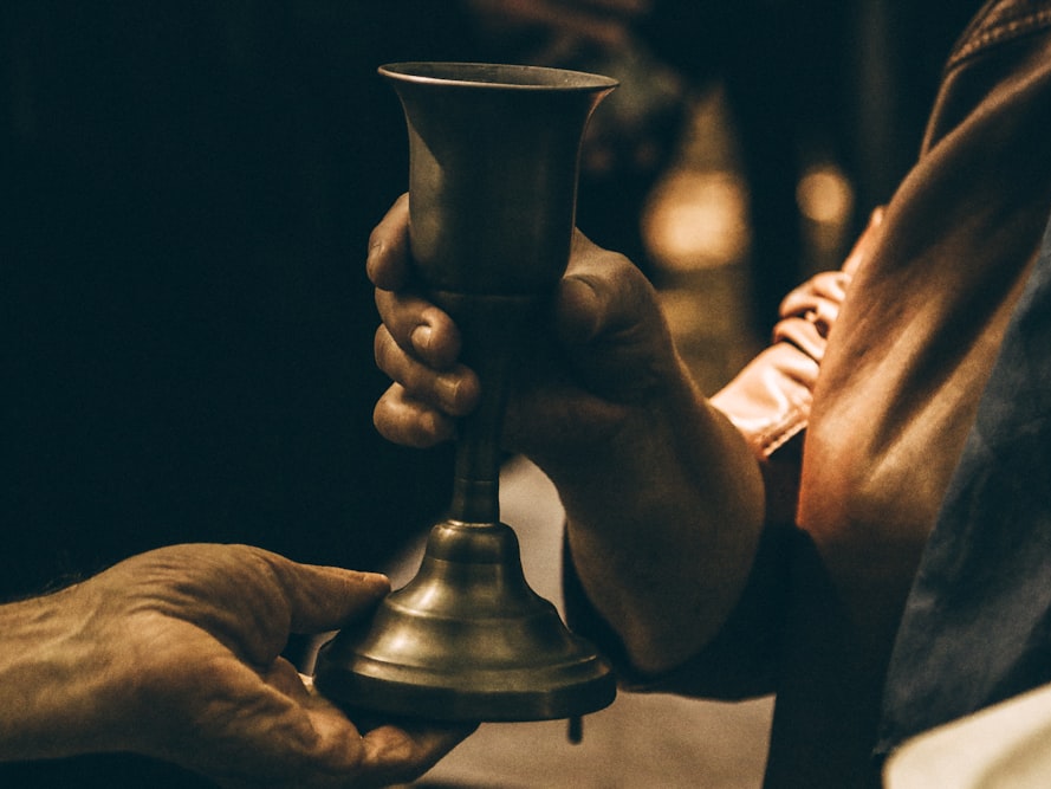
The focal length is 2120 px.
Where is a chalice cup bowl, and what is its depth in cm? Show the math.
Position in the image: (493, 304)
Endpoints: (460, 720), (503, 68)
Size in pixels = √((503 - 460)² + (720 - 68)²) = 653 px
True size ≈ 22.5 cm
Distance from the camera = focal length × true size / size in pixels = 2120 × 22.5 / 653 = 73.0 cm
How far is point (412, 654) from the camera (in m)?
0.730
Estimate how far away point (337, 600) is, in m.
0.757
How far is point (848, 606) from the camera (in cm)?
90.6
